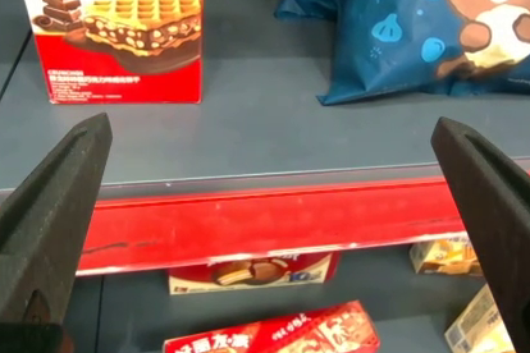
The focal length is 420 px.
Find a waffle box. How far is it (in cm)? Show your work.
Position in the image: (120, 0)
Endpoints: (27, 8), (202, 8)
Apparent span = 202 - 27 = 175 px
True span: about 9.6 cm
Distance from the camera = focal length * true span / apparent span = 420 * 9.6 / 175 = 23.0 cm
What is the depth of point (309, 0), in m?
0.39
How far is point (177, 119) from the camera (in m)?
0.26
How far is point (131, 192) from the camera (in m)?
0.22
